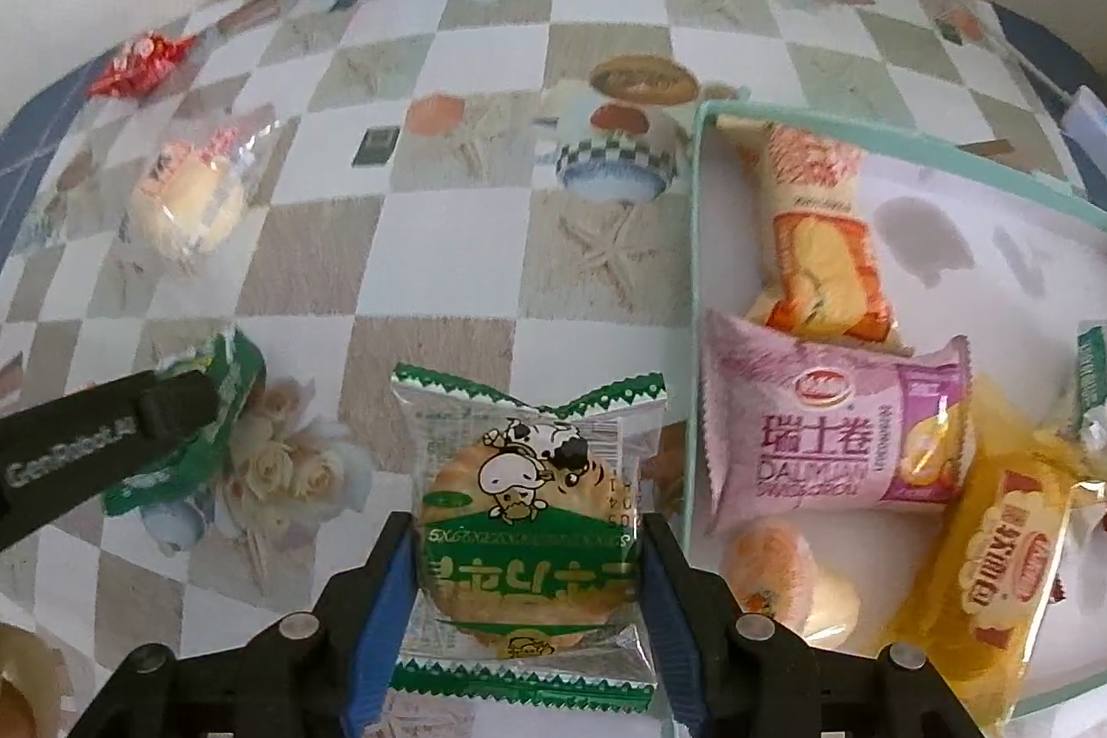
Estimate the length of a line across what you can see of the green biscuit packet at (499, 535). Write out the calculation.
Actual span: about 4.5 cm
Endpoints: (419, 533), (639, 541)
Span in the image = sqrt((639 - 419)^2 + (541 - 533)^2) = 220 px
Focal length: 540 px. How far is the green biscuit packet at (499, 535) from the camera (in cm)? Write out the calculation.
Depth = focal length * actual span / span in the image = 540 * 4.5 / 220 = 11.0 cm
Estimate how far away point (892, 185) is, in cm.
18.9
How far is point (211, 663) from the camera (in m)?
0.07
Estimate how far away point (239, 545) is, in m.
0.19
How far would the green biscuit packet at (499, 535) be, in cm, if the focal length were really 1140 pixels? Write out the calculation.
Depth = focal length * actual span / span in the image = 1140 * 4.5 / 220 = 23.3 cm
